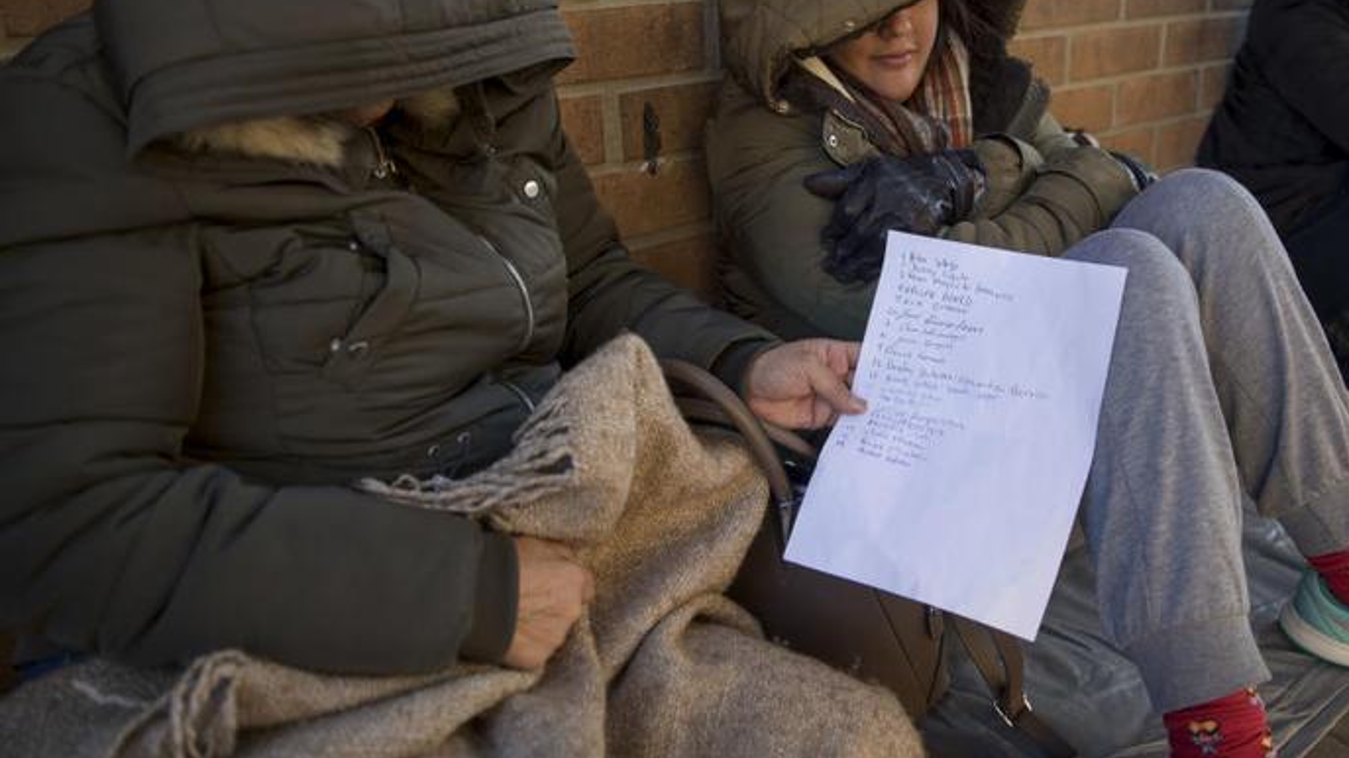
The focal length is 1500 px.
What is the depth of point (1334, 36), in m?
2.008
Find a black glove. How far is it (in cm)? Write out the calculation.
Pixel: (892, 205)
Endpoints: (823, 238), (978, 165)
Size in the image = √((978 - 823)² + (238 - 165)²) = 171 px
Actual size ≈ 16.0 cm
Depth = focal length · actual size / size in the image = 1500 · 16.0 / 171 = 140.4 cm
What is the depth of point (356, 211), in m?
1.092
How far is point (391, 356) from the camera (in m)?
1.096
